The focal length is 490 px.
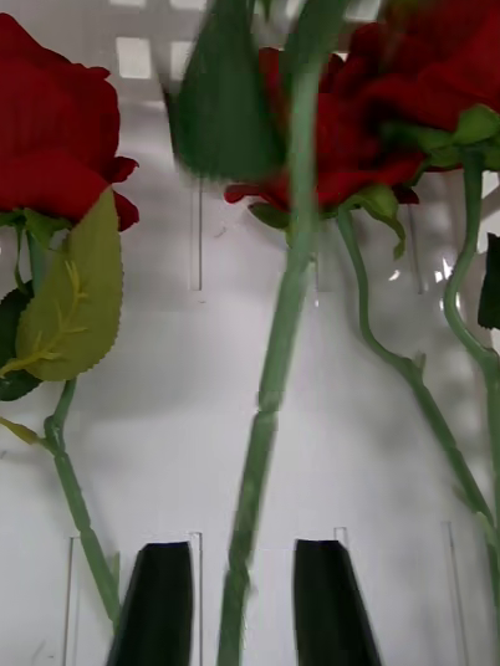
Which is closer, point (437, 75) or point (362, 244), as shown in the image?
point (437, 75)

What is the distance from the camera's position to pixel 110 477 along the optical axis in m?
0.205

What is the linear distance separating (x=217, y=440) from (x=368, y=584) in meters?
0.085

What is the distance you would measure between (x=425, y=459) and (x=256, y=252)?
0.398ft

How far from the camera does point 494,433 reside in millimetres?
220

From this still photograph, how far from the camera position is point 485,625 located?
20.5 centimetres

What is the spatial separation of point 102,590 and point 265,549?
2.62 inches

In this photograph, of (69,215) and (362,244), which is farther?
(362,244)

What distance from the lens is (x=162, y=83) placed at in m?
0.237

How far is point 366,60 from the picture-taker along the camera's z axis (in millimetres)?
188

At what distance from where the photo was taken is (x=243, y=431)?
21.5 centimetres

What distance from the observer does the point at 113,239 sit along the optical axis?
0.163m

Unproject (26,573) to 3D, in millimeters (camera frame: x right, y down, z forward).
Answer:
(-88, 95, 193)

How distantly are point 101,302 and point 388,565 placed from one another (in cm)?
15.7

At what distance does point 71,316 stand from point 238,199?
0.105 meters

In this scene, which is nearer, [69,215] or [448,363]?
[69,215]

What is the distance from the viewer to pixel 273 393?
22.0 centimetres

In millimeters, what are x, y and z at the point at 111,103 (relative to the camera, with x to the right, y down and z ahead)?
(-53, -88, 182)

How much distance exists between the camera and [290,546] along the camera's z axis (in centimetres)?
20.3

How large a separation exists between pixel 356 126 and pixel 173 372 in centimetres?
12.9

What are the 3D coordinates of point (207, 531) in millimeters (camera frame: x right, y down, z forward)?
(-18, 81, 203)
